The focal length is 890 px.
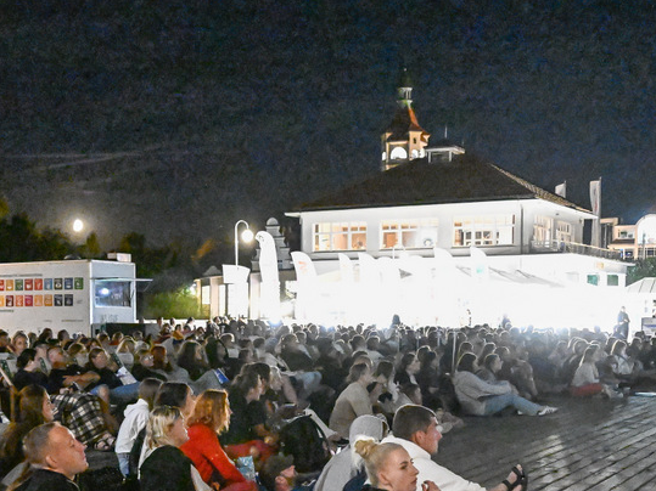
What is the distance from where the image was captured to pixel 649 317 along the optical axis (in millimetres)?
40260

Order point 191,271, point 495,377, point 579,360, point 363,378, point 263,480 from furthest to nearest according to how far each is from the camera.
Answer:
point 191,271
point 579,360
point 495,377
point 363,378
point 263,480

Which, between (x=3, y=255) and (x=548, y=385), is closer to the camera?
(x=548, y=385)

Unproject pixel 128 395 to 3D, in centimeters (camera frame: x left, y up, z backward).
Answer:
(261, -197, -1130)

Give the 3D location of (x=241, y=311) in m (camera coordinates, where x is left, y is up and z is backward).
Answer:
(3.86, -2.97, -39.39)

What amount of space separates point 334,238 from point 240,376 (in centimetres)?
4602

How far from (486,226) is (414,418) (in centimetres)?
4739

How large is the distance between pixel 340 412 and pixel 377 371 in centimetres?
174

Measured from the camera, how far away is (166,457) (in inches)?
204

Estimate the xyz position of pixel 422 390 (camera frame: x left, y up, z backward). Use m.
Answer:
(-1.38, -2.16, -13.25)

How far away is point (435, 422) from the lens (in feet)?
17.6

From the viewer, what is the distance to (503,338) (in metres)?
19.2

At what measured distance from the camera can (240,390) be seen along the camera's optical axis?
8.51 metres

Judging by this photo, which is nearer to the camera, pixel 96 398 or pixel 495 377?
pixel 96 398

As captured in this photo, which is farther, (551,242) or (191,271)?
(191,271)

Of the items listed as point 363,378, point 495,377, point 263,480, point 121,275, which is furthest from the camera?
point 121,275

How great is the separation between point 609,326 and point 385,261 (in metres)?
12.4

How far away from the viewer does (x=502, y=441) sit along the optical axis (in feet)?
36.1

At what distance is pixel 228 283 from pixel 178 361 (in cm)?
1847

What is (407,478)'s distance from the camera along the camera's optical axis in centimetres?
428

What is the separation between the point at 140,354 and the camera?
44.2ft

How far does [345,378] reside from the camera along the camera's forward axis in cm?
1293

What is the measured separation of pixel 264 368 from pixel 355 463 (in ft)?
11.0
